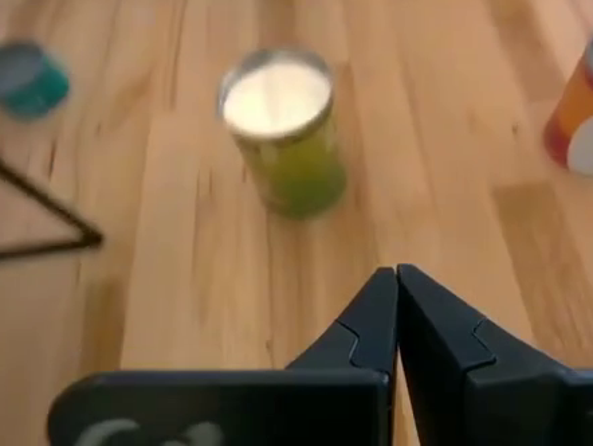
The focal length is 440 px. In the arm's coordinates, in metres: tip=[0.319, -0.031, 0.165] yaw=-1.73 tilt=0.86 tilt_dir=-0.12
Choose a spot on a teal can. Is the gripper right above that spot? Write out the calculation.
Teal can: pixel (19, 77)
Spot straight below the gripper: (384, 382)
Gap right in the picture ≈ -0.299 m
Gap up in the picture ≈ 0.236 m
Picture right, in the arm's axes = (cos(yaw), sin(yaw)) = (cos(-1.73), sin(-1.73)) = (-0.159, -0.987)
Picture up, in the arm's axes = (-sin(yaw), cos(yaw)) = (0.987, -0.159)
Move = gap right × picture right + gap up × picture up = -0.299 × (-0.159, -0.987) + 0.236 × (0.987, -0.159) = (0.280, 0.258) m
Goal = tip + move = (0.319, -0.031) + (0.280, 0.258) = (0.599, 0.227) m
Length of the move = √(0.280² + 0.258²) = 0.381 m
Lined up (within 0.02 m)? 0.381 ≥ 0.02, so no
